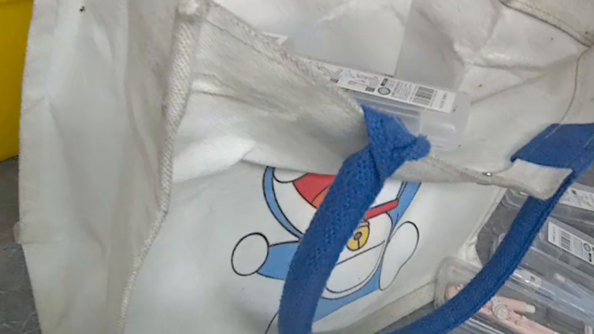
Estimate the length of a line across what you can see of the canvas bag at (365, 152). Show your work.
Real span: about 27.8 cm
Opposite edges: (21, 139), (590, 162)
Span in the image = sqrt((590 - 21)^2 + (162 - 139)^2) = 569 px
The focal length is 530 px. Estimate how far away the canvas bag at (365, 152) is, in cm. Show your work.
Depth = focal length * real span / span in the image = 530 * 27.8 / 569 = 25.9 cm
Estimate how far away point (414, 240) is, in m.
0.360
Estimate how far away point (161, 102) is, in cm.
14.3
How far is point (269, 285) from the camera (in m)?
0.280
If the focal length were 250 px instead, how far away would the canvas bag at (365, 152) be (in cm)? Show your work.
Depth = focal length * real span / span in the image = 250 * 27.8 / 569 = 12.2 cm
